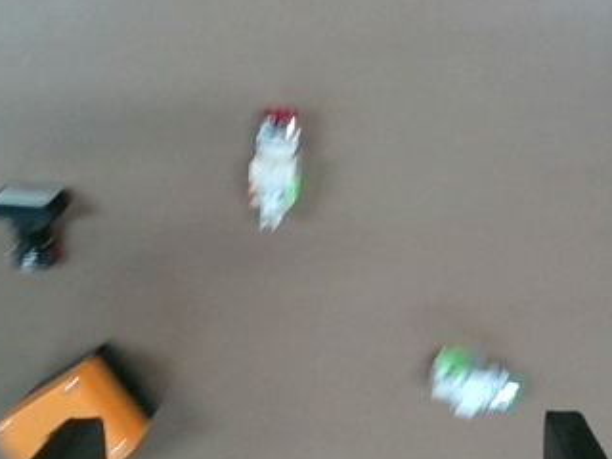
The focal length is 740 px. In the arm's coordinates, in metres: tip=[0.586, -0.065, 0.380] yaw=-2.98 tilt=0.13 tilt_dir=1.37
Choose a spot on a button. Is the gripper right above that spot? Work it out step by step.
Button: at (276, 163)
Going straight down, the gripper lands at: (386, 127)
Offset right in the picture ≈ -0.077 m
Offset up in the picture ≈ -0.019 m
Picture right, in the arm's axes = (cos(yaw), sin(yaw)) = (cos(-2.98), sin(-2.98)) = (-0.987, -0.161)
Picture up, in the arm's axes = (-sin(yaw), cos(yaw)) = (0.161, -0.987)
Move = offset right × picture right + offset up × picture up = -0.077 × (-0.987, -0.161) + (-0.019) × (0.161, -0.987) = (0.073, 0.031) m
Target = tip + move = (0.586, -0.065) + (0.073, 0.031) = (0.659, -0.034) m
Distance to move = √(0.073² + 0.031²) = 0.079 m
Lined up (within 0.02 m)? 0.079 ≥ 0.02, so no
